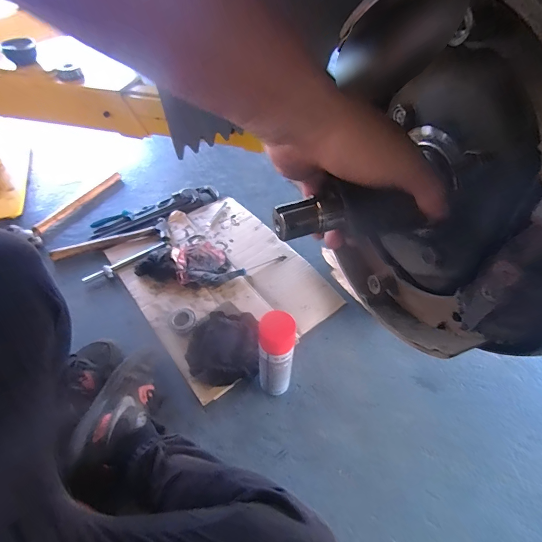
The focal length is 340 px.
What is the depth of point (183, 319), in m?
0.842
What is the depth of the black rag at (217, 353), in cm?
79.6
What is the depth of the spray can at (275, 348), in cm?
67.3
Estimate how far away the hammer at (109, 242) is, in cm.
102.0
